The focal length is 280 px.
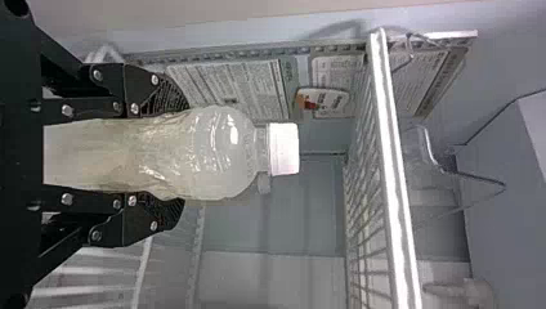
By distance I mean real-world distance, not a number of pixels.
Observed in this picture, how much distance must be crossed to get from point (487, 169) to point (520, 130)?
0.087 m

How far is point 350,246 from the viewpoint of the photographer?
463mm

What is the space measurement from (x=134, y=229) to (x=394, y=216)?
0.153 metres

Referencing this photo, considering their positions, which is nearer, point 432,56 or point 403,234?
point 403,234

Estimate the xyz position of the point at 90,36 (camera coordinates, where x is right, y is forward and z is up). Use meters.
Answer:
(-0.201, 0.298, 0.126)

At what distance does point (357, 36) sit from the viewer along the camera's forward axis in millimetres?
281

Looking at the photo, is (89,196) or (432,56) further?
(432,56)

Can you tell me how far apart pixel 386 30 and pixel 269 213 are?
385 millimetres

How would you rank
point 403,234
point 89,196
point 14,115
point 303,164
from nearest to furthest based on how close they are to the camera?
point 14,115 → point 89,196 → point 403,234 → point 303,164

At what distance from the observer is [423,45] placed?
0.926 feet

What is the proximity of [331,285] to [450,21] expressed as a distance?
1.354 feet

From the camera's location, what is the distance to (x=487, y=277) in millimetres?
403

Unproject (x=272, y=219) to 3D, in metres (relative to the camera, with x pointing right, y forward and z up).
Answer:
(-0.010, 0.544, -0.129)

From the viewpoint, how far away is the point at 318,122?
1.446 ft

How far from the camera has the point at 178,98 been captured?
0.575 ft

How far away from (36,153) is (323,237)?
0.489 meters

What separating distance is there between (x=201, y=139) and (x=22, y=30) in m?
0.078

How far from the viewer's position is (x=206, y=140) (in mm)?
145

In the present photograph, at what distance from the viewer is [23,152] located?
8.0 centimetres

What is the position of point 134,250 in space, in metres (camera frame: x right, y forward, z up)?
(-0.178, 0.347, -0.121)

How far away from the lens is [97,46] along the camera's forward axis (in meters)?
0.310

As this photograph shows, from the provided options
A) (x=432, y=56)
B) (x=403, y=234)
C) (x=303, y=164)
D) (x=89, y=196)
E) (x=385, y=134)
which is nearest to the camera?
(x=89, y=196)

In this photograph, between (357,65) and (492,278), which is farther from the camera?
(492,278)
